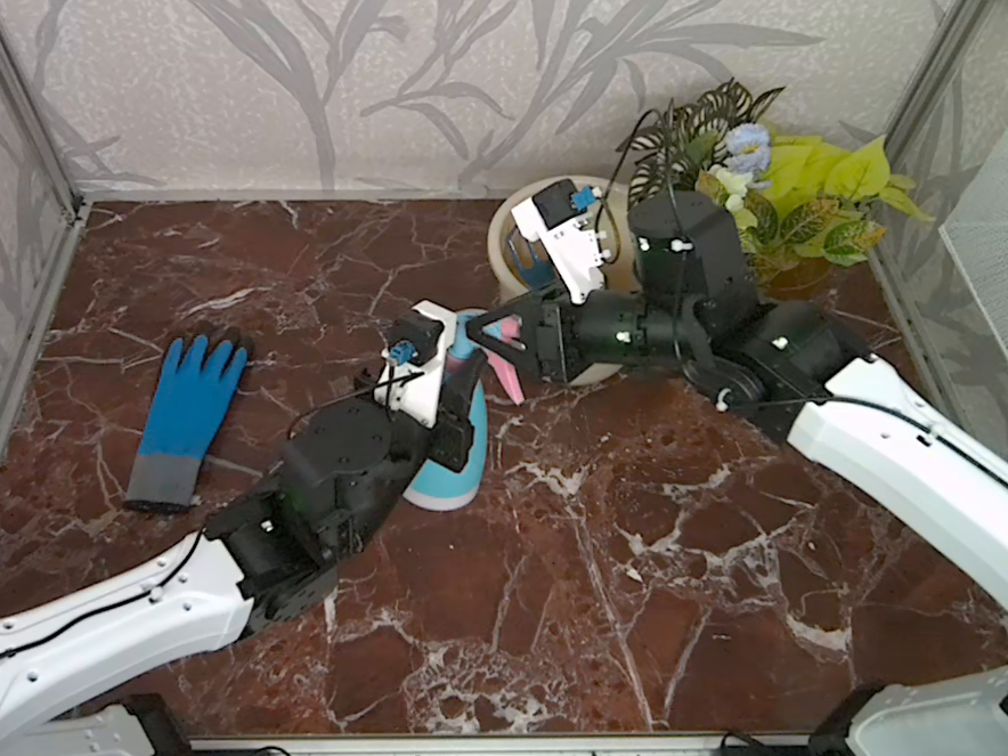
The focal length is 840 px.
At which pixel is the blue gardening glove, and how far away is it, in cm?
(196, 388), 100.9 cm
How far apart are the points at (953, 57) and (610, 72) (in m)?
0.421
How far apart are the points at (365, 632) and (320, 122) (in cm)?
66.9
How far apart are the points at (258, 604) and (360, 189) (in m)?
0.797
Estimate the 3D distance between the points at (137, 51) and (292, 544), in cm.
74.7
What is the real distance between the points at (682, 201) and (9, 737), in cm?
51.4
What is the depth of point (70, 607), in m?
0.489
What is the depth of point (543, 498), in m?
0.940
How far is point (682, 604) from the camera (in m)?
0.864
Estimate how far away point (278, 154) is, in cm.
121.7
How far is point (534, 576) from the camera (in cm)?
88.0
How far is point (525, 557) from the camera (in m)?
0.894
